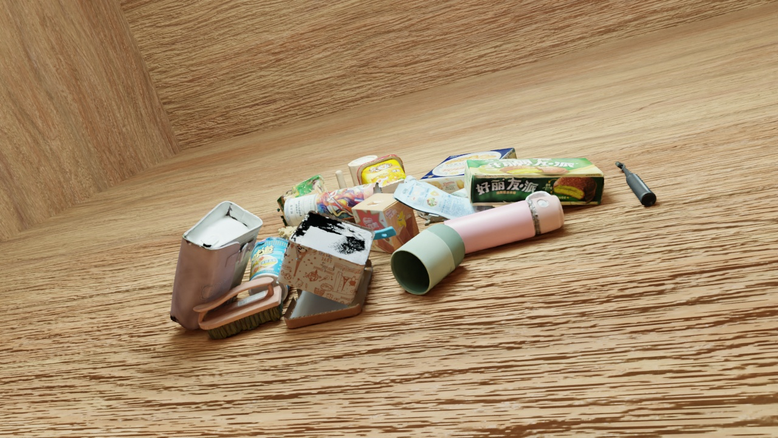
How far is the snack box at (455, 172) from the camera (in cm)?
134.2
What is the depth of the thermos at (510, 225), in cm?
97.0
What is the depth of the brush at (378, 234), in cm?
106.6
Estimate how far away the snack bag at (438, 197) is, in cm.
105.3
